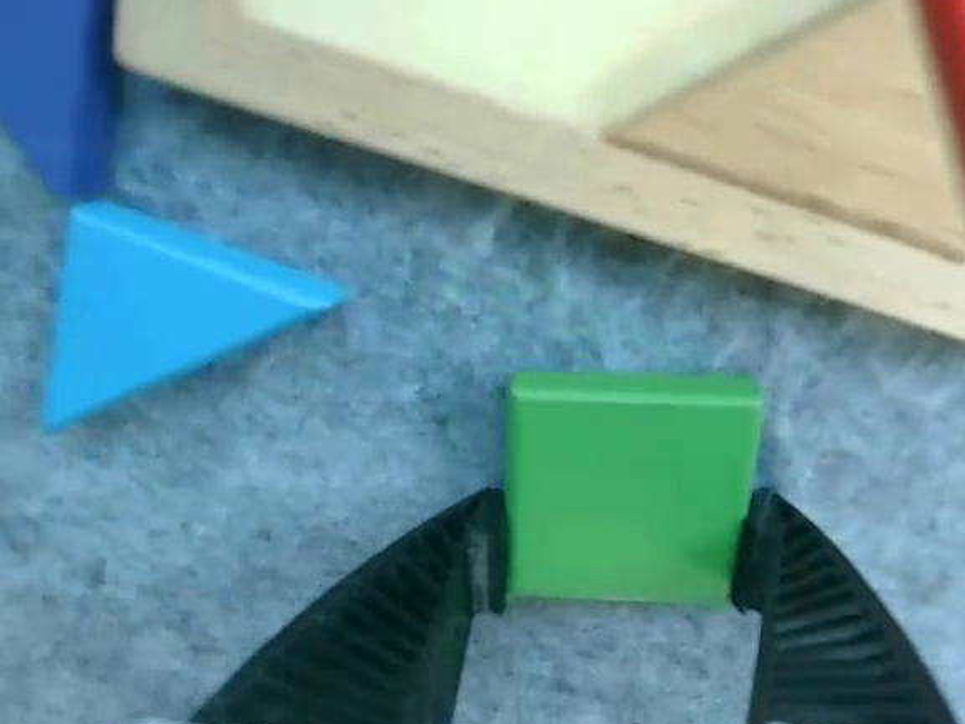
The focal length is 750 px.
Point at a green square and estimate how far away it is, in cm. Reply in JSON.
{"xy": [632, 481], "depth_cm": 10.5}
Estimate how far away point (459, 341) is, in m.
0.108
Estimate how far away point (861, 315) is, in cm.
10.5
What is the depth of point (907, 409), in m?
0.111
